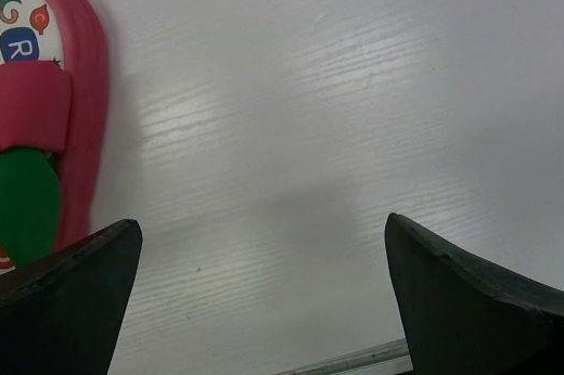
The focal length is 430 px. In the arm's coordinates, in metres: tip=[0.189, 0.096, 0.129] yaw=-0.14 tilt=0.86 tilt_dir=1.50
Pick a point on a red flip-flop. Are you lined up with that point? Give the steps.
Red flip-flop: pixel (37, 89)
Where the gripper would land if lowered straight down: (283, 201)
Gap right in the image ≈ -0.111 m
Gap up in the image ≈ 0.059 m
Image right, in the arm's axes = (cos(yaw), sin(yaw)) = (cos(-0.14), sin(-0.14)) = (0.990, -0.140)
Image up, in the arm's axes = (-sin(yaw), cos(yaw)) = (0.140, 0.990)
Move = gap right × image right + gap up × image up = -0.111 × (0.990, -0.140) + 0.059 × (0.140, 0.990) = (-0.102, 0.074) m
New position = tip + move = (0.189, 0.096) + (-0.102, 0.074) = (0.087, 0.170) m
Distance to move = √((-0.102)² + 0.074²) = 0.126 m
Lined up (within 0.02 m)? 0.126 ≥ 0.02, so no
